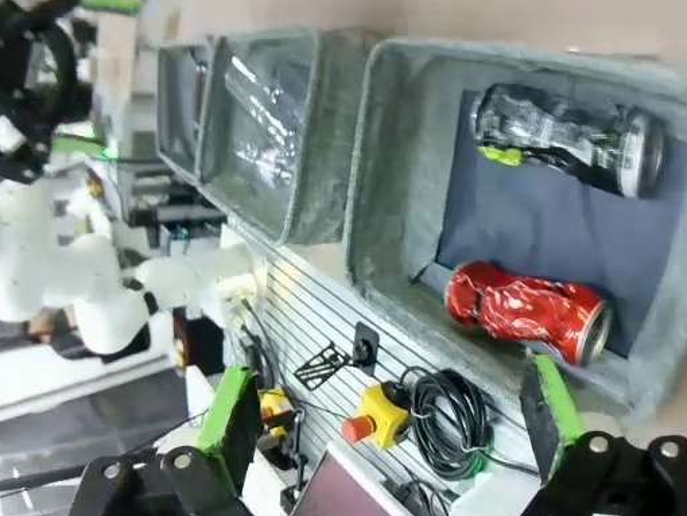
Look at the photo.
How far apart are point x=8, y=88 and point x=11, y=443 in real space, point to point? Looks like 3752 mm.
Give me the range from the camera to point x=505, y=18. It's 360 mm away.
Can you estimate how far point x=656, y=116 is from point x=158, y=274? I'd say 983 mm.
